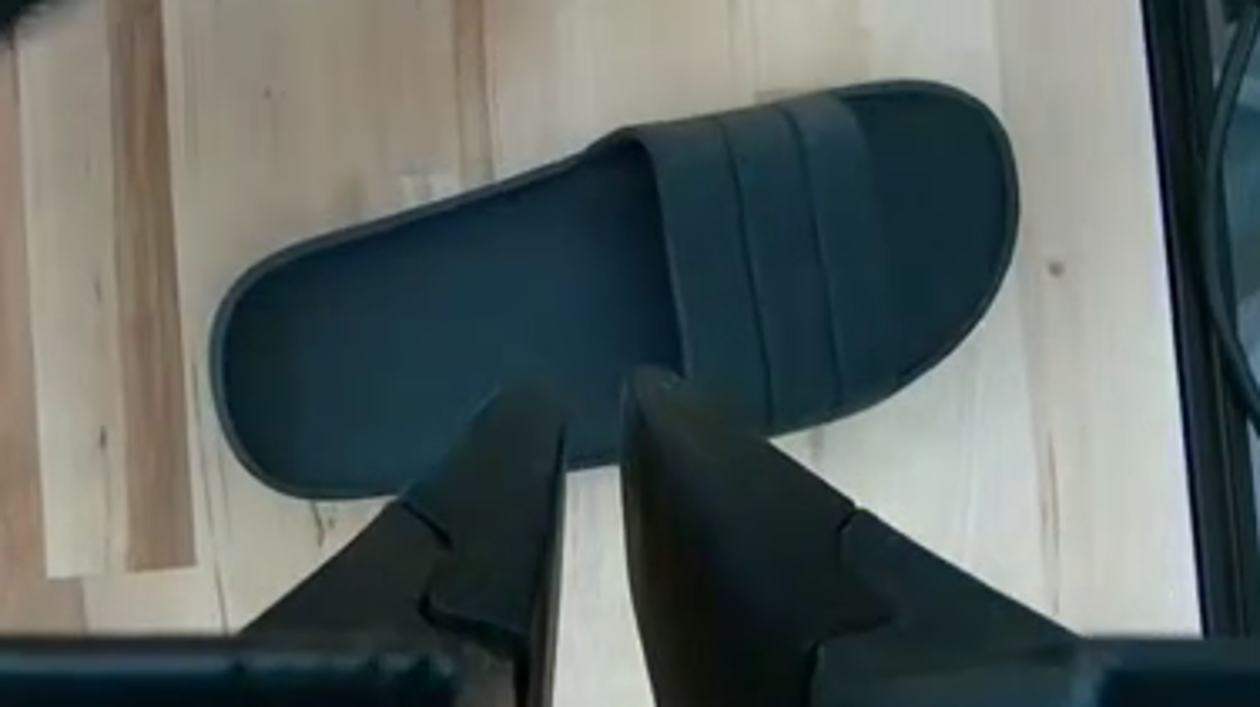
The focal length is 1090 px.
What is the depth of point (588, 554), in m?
0.337
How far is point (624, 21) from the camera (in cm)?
34.5
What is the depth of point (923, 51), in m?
0.352
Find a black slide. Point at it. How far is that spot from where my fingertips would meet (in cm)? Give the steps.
Where the fingertips would meet: at (610, 424), depth ≈ 11.0 cm
Black slide: at (759, 246), depth ≈ 28.5 cm
Forward = object depth − fingertip depth = 28.5 − 11.0 = 17.5 cm
Right of the fingertips ≈ 5.5 cm
Down from the fingertips ≈ -1.6 cm
Straight-line distance = √(forward² + right² + down²) = √(17.5² + 5.5² + (-1.6)²) = 18.4 cm
